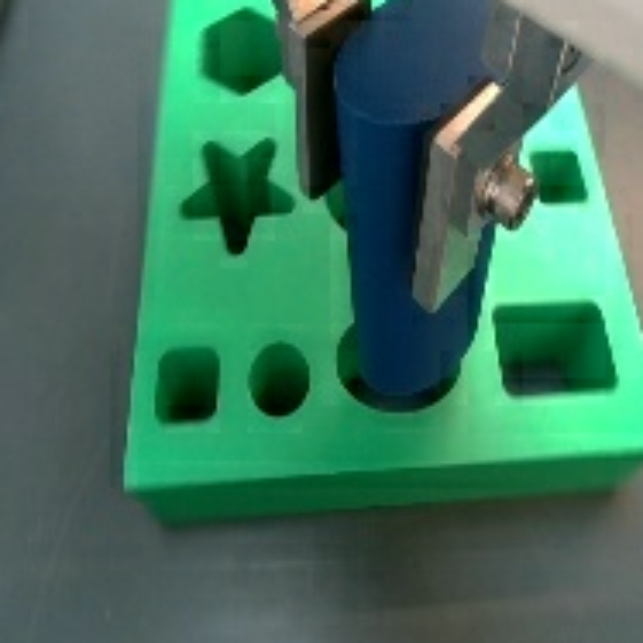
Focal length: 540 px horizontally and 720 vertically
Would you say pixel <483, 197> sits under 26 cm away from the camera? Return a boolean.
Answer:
true
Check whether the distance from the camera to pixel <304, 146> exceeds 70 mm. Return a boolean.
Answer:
true
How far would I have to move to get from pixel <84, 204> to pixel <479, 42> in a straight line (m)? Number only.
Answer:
0.271
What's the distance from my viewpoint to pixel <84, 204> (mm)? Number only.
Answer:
334
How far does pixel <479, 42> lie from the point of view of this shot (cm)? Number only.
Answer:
13.7
